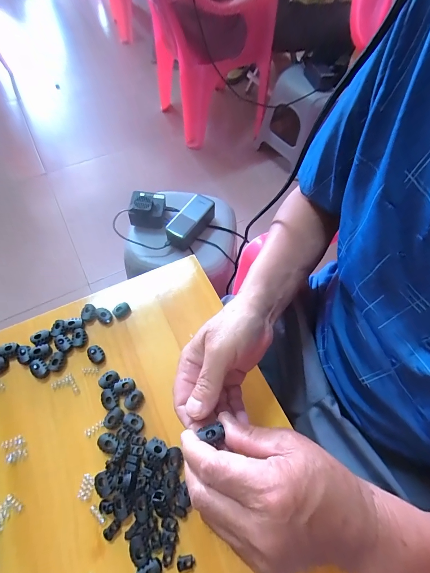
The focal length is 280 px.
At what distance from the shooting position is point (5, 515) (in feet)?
0.874

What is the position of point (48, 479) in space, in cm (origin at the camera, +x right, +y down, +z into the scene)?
(-16.6, 19.3, 28.4)

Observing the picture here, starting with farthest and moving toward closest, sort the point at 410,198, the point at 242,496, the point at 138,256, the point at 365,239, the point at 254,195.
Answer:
the point at 254,195 → the point at 138,256 → the point at 365,239 → the point at 410,198 → the point at 242,496

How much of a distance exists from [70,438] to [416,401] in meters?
0.347

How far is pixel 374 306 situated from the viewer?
0.276m

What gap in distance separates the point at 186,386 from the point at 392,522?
174 mm

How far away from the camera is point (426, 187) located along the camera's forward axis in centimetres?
20.6

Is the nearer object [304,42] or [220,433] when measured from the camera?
[220,433]

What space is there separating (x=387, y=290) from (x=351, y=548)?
0.196m

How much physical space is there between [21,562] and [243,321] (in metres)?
0.291

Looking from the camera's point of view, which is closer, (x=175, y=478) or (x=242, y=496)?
(x=242, y=496)

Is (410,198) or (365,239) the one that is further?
(365,239)

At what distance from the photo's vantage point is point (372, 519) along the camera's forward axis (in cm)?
18.9

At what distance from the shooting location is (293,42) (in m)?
1.138

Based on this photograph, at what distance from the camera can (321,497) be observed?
7.12 inches

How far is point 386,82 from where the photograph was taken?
21.6 centimetres

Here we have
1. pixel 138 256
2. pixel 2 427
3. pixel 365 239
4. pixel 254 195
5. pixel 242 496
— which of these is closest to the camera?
pixel 242 496

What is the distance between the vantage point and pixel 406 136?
0.209 metres

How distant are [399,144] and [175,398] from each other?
10.82 inches

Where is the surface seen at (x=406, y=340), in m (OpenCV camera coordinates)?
(0.172, 0.048, 0.257)

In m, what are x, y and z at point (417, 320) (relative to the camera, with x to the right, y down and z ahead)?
(0.173, 0.029, 0.244)

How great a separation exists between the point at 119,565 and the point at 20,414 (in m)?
0.175

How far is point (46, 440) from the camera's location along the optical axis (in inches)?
11.75
